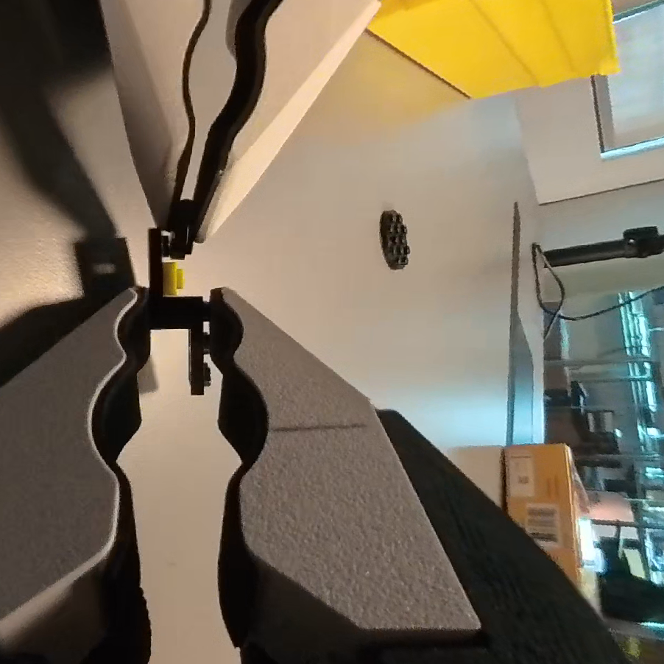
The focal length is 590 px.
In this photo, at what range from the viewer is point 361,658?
6.4 cm

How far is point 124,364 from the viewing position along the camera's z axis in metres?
0.099

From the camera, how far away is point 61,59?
13.2 cm

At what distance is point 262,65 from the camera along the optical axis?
0.127 metres

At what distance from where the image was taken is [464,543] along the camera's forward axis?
3.11 inches

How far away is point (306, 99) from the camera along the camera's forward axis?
0.138 meters

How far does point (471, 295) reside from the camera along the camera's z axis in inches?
19.60

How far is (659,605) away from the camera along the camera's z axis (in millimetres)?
3720

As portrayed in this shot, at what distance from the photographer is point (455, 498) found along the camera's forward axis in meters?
0.086
